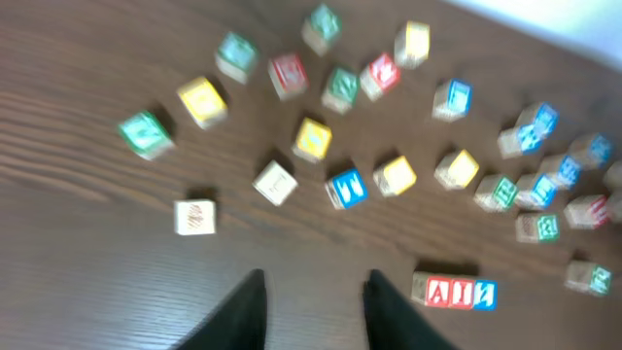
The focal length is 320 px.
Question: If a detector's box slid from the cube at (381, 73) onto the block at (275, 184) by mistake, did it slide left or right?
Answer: left

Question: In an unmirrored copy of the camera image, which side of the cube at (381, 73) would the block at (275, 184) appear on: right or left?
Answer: left

